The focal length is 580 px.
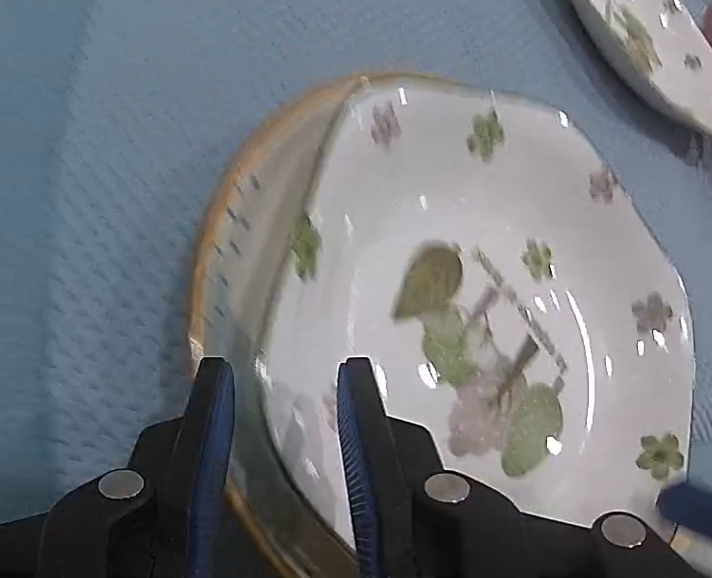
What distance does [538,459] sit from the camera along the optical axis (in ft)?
0.628

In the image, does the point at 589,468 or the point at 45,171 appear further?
the point at 589,468

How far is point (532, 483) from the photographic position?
18.6 cm

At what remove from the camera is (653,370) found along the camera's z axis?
20.5cm

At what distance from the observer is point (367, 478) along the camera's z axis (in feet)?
0.288

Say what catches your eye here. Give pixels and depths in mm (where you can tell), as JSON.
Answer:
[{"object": "gold-rimmed glass plate", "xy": [250, 201]}, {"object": "blue mat", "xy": [137, 88], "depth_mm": 180}, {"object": "floral plate", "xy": [479, 296], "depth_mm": 198}]

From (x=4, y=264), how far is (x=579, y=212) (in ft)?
0.667

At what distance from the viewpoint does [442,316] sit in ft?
0.617

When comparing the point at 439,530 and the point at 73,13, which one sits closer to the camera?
the point at 439,530

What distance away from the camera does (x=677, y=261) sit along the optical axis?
1.038 feet

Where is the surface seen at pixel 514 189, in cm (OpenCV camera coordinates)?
(5.9, -3.6, 20.9)

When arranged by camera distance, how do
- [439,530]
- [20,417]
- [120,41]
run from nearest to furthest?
1. [439,530]
2. [20,417]
3. [120,41]

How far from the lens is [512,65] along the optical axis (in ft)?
0.950

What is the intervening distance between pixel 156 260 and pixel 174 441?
88mm

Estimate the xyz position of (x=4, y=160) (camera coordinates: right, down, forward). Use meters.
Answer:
(-0.106, -0.037, 0.150)

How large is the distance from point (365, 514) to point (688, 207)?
1.162ft

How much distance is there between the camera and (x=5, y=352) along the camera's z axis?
137 mm

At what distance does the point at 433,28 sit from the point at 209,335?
204 mm
